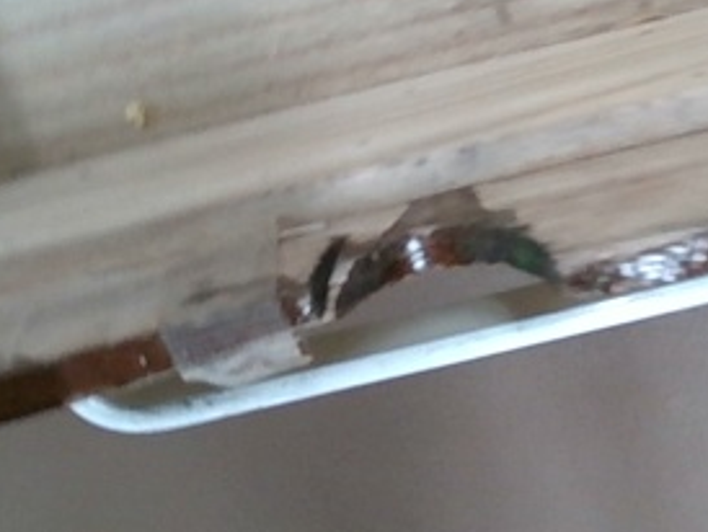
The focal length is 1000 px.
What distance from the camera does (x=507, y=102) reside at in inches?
7.76

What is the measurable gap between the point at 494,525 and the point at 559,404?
0.060m

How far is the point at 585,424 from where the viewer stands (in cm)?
37.6

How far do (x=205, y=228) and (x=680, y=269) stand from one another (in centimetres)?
8.5

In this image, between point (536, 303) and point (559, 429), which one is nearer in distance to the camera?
point (536, 303)

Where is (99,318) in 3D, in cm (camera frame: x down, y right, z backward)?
(0.9, -4.2, -17.3)

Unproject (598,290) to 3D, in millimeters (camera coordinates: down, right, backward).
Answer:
(4, 41, -165)

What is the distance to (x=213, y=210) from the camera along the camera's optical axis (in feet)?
0.626

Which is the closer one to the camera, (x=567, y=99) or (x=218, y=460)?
(x=567, y=99)

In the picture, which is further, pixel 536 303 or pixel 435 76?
pixel 435 76

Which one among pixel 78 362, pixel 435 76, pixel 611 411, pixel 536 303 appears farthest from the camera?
pixel 611 411

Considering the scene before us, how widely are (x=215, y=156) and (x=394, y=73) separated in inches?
1.68

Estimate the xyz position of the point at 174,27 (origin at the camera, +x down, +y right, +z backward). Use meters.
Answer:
(-0.051, -0.038, -0.215)

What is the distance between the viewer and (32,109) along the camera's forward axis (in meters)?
0.222

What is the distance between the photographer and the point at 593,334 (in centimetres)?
35.9

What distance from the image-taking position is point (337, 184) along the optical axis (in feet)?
0.620

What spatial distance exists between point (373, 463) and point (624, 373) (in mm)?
100

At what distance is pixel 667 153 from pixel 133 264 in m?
0.099

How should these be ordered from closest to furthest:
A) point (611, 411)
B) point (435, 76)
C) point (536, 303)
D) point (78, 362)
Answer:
point (78, 362)
point (536, 303)
point (435, 76)
point (611, 411)

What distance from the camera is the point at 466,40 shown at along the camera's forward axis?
21.6 cm

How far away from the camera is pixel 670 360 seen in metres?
0.364

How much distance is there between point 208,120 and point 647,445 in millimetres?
237

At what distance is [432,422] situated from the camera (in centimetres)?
37.6
